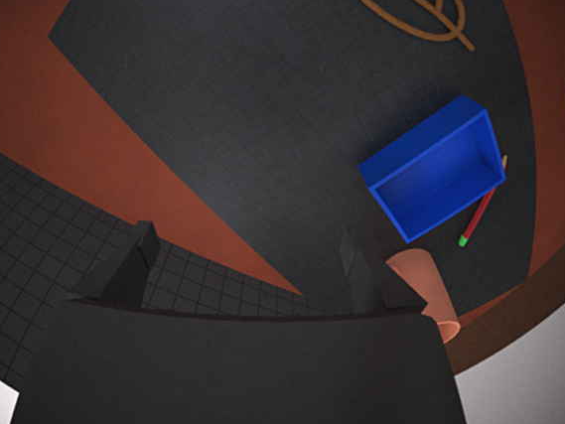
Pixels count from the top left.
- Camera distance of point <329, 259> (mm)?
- Around 320 mm.
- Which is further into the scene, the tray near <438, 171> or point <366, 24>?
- The tray near <438, 171> sits farther back.
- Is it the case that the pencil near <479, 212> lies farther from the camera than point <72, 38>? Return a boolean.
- True
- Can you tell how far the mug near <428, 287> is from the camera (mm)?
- Roughly 263 mm from the viewpoint.
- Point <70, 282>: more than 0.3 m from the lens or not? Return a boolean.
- True
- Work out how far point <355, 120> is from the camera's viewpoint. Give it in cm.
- 21.8 cm or so.
